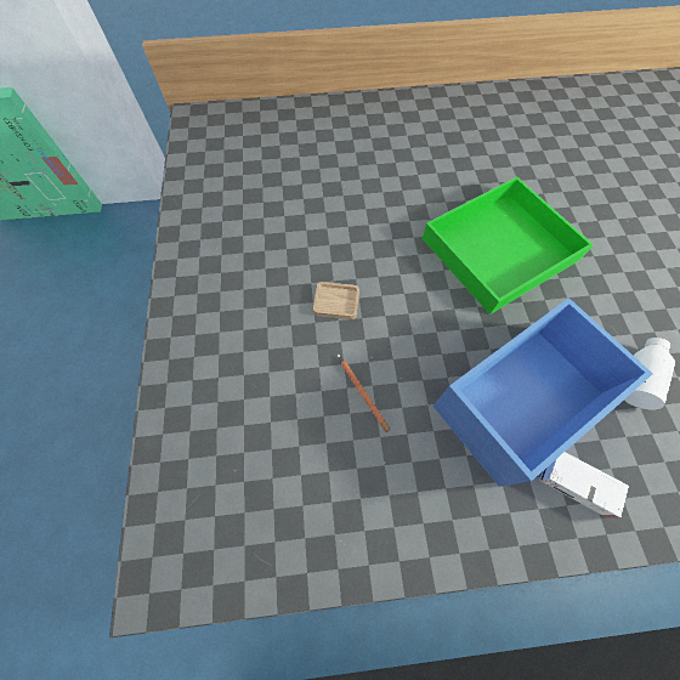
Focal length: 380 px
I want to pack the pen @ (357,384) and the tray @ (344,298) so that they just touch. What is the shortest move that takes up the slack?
70 millimeters
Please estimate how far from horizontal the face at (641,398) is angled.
90°
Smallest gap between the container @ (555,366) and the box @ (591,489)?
8 millimeters
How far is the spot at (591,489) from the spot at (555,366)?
189 millimeters
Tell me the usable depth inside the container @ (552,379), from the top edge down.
95 millimeters
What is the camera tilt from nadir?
25°
